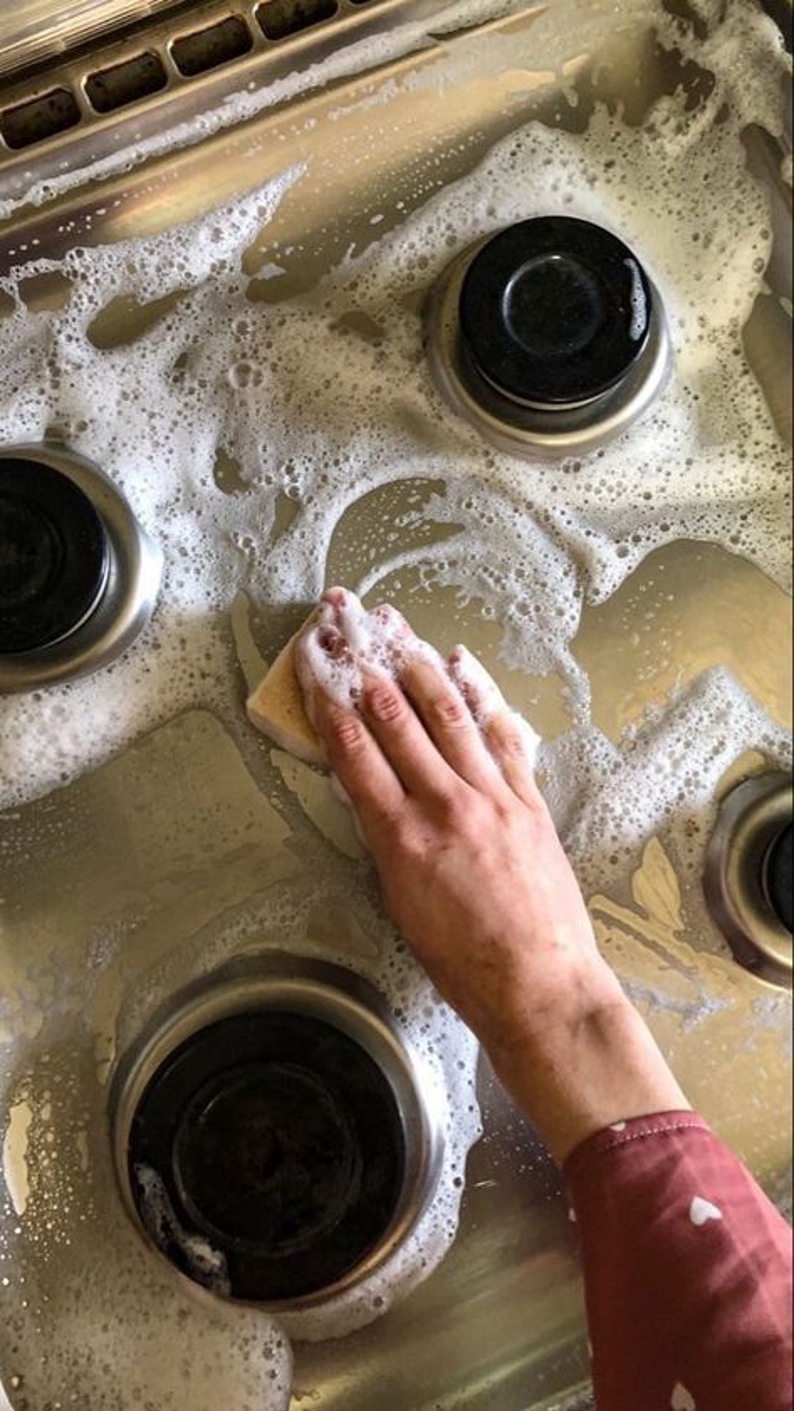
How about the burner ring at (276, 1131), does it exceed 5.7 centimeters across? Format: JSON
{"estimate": true}

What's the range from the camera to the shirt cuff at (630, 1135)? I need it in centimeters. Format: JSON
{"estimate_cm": 71.1}

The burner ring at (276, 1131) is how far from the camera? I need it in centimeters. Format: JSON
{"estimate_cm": 71.2}

